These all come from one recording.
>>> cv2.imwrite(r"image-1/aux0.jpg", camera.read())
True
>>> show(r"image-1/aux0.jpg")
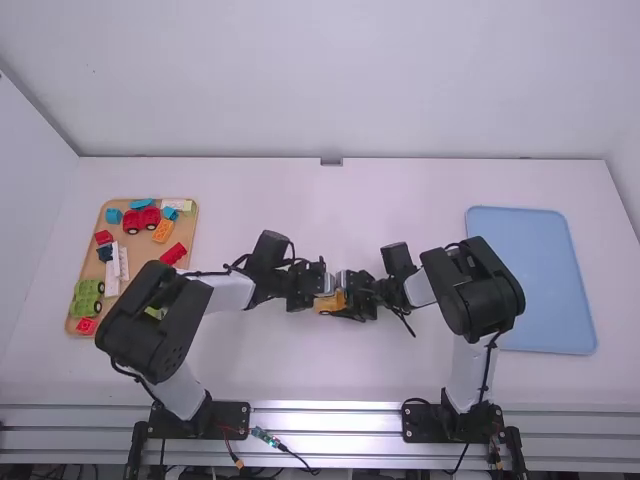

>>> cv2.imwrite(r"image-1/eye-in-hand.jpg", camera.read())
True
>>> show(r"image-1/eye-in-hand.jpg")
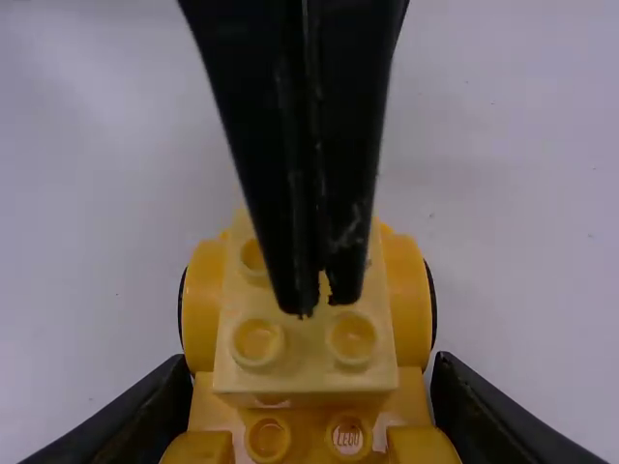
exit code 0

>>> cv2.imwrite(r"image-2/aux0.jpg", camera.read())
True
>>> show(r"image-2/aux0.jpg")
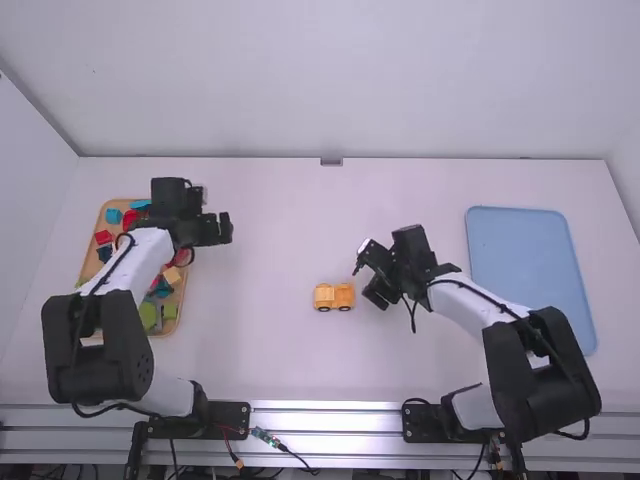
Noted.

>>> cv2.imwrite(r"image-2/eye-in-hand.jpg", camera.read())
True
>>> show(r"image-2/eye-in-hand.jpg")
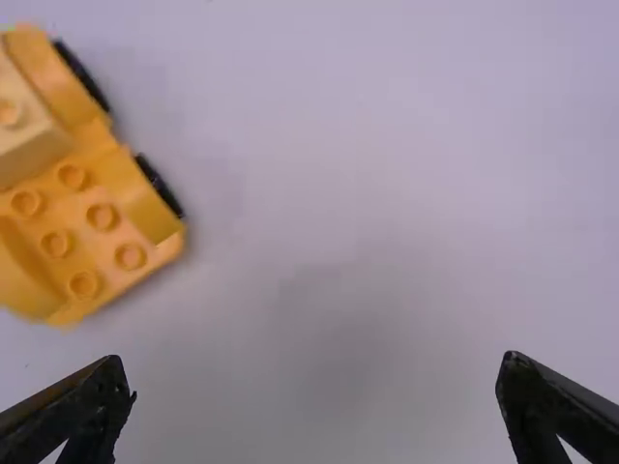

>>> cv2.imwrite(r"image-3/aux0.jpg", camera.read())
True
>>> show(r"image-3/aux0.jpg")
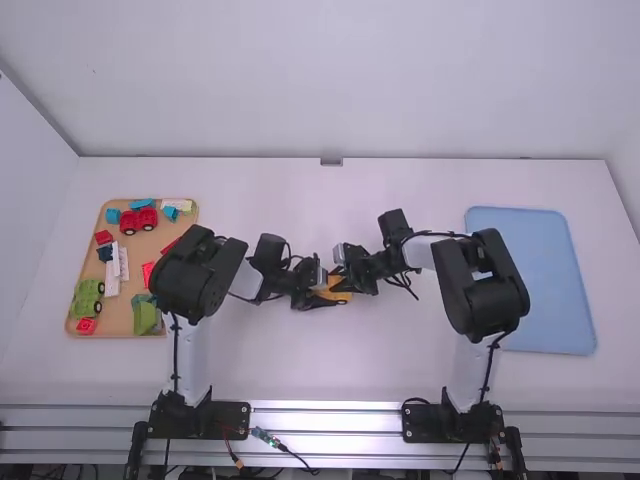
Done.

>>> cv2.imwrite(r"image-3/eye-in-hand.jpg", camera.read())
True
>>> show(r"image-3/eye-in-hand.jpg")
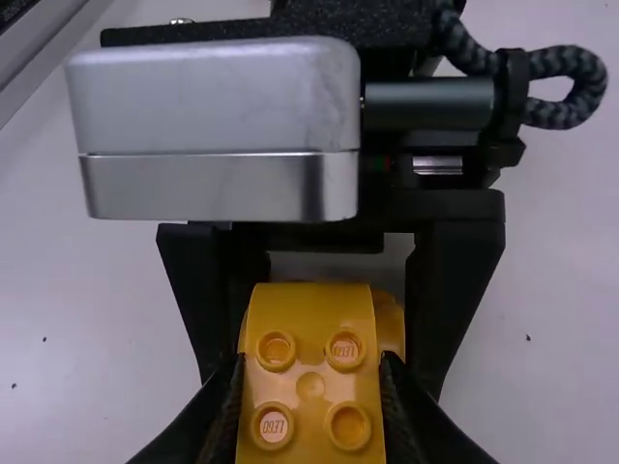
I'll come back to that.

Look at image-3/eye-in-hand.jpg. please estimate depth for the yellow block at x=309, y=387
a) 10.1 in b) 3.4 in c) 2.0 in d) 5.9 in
b
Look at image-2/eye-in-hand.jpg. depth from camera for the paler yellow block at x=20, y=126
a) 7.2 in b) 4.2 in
b
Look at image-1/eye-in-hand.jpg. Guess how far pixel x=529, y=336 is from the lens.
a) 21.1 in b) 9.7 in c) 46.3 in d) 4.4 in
d
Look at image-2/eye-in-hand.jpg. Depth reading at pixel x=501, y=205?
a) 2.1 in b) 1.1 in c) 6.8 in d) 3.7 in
c
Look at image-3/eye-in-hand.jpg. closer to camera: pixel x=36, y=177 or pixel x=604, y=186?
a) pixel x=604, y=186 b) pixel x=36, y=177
a
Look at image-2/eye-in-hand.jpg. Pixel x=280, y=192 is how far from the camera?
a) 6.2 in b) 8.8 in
a
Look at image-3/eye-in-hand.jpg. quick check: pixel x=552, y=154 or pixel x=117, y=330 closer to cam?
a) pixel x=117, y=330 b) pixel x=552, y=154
a
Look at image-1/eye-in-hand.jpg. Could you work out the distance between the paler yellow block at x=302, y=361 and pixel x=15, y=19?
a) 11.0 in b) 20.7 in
a
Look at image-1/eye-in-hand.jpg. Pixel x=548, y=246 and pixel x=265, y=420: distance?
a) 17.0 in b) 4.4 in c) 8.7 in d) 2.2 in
b
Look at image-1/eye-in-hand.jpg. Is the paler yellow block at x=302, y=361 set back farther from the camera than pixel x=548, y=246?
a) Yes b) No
b
